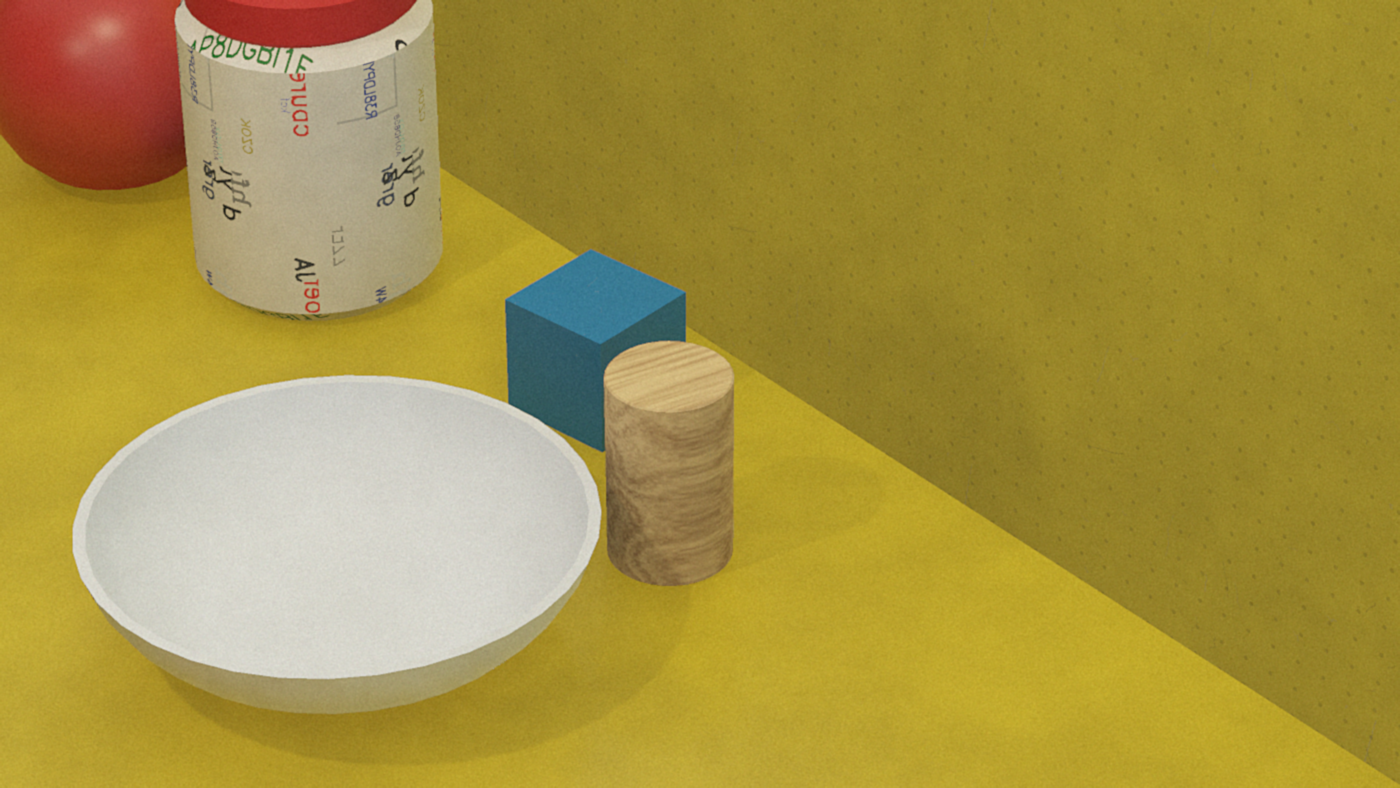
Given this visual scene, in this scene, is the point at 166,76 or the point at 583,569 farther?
the point at 166,76

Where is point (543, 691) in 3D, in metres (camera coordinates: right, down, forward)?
(-0.038, 0.073, 0.922)

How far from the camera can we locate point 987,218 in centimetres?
139.6

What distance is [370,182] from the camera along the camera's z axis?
1039mm

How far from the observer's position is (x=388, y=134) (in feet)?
3.398

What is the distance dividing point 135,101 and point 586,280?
0.157m

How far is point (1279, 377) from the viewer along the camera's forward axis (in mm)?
1300

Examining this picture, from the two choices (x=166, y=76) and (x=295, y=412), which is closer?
(x=295, y=412)

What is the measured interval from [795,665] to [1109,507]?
1.599ft

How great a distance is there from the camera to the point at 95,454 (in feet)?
3.308

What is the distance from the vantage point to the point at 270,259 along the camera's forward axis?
3.439 ft

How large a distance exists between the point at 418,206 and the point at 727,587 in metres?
0.166

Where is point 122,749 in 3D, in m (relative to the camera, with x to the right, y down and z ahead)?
(-0.138, 0.085, 0.903)

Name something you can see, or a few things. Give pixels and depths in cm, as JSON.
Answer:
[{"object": "block", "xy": [582, 338], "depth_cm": 99.4}]

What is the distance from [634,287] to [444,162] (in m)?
0.685

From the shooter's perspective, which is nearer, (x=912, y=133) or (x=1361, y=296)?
(x=1361, y=296)

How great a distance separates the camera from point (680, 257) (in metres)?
1.566

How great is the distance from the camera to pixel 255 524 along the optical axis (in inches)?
38.09
